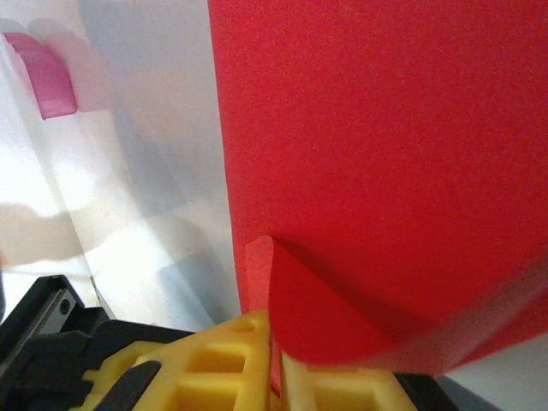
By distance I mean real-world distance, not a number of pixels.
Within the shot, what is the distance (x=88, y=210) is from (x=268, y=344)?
36.4 cm

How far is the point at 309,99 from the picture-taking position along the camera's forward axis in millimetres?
64

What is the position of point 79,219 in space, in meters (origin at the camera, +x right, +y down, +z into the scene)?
(-0.281, 0.020, 0.487)

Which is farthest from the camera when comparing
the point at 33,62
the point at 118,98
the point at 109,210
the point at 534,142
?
the point at 109,210

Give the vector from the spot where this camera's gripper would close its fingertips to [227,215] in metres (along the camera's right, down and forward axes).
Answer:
(-0.016, -0.031, 0.014)

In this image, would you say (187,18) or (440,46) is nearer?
(440,46)

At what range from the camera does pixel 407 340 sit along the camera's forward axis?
0.065m

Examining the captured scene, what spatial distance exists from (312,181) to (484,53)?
38mm

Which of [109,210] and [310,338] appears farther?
[109,210]

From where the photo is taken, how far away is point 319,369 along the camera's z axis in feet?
0.204

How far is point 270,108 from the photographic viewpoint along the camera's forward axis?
0.074 m

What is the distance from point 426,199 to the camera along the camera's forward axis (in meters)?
0.054

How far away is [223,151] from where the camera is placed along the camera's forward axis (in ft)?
0.308

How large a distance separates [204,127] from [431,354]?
0.081 meters

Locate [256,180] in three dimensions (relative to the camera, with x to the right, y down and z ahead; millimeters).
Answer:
(-4, -7, 87)

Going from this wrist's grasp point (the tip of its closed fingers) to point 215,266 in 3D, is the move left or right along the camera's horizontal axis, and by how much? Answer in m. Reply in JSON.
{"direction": "left", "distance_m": 0.023}

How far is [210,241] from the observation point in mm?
125

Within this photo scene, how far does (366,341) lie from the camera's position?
0.224 feet

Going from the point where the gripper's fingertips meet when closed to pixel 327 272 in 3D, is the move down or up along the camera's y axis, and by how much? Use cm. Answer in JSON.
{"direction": "up", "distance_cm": 1.8}

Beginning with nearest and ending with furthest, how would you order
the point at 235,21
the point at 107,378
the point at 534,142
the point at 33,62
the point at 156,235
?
the point at 534,142 < the point at 235,21 < the point at 107,378 < the point at 156,235 < the point at 33,62

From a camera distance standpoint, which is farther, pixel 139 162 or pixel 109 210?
pixel 109 210

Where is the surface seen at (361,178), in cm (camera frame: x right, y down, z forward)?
(1.6, -0.5, 6.2)

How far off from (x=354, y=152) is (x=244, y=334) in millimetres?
46

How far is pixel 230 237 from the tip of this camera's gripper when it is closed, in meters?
0.032

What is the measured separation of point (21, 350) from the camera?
0.341 feet

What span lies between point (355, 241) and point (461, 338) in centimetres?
2.4

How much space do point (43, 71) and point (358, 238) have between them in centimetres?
24.2
